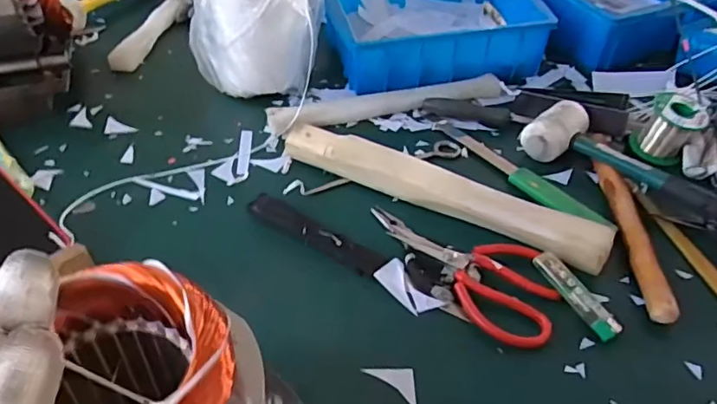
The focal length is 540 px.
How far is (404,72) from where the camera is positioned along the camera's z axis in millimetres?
681

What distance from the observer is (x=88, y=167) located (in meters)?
0.589

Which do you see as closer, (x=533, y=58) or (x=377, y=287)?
(x=377, y=287)

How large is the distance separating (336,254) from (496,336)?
154mm

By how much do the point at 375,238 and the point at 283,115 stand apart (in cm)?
21.6

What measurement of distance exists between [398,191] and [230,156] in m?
0.198

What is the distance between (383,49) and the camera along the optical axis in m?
0.648

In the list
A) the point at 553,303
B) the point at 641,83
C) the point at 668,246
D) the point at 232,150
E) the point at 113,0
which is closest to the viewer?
the point at 553,303

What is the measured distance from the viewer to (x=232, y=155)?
23.90 inches

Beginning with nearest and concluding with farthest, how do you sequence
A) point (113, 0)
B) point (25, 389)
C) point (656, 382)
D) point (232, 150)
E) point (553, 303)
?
point (25, 389), point (656, 382), point (553, 303), point (232, 150), point (113, 0)

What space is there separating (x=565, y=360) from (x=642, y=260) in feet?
0.398

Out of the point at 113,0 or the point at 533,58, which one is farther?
the point at 113,0

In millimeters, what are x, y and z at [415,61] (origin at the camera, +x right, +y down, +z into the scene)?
(70, -174, 674)

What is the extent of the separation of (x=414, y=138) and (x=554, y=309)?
26.4 centimetres

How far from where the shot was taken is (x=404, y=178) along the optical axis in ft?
1.760

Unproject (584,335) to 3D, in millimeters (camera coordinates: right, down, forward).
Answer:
(181, 107, 436)

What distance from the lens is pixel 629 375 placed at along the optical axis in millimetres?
413

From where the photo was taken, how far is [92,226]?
0.529 m

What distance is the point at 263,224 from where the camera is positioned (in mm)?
519

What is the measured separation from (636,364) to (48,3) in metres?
0.701

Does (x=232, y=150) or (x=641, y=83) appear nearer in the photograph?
(x=232, y=150)

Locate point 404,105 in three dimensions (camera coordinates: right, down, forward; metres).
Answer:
(0.058, -0.120, 0.679)

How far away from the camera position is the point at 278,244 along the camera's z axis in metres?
0.499
